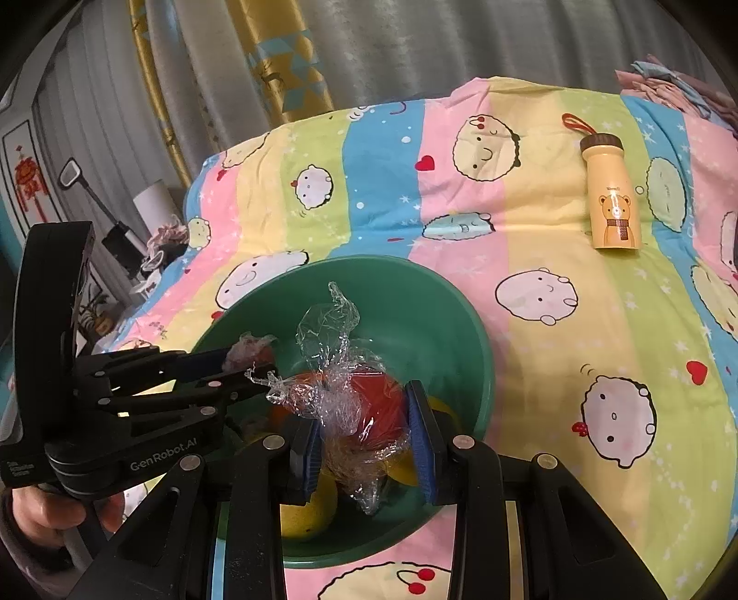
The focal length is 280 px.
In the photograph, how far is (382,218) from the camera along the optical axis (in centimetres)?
42.2

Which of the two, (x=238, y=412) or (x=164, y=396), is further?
(x=238, y=412)

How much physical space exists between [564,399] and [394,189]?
0.349 m

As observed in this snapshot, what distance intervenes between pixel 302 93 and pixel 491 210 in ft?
2.426

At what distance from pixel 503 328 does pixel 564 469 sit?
17.3cm

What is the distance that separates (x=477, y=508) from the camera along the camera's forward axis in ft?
0.166

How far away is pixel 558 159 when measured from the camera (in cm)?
26.6

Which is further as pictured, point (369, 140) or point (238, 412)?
point (369, 140)

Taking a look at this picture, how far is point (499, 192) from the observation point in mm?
317

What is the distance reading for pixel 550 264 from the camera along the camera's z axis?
0.259 meters

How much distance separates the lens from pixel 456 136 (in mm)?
313

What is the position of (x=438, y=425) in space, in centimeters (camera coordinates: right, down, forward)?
(2.4, 3.7, 8.8)

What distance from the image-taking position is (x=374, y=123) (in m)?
0.369

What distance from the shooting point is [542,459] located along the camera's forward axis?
64 millimetres

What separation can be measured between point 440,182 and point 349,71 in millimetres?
581

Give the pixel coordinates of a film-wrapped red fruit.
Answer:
[374,406]

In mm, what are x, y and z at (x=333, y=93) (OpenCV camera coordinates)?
(-102, -685, 676)

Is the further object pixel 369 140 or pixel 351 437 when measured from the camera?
pixel 369 140
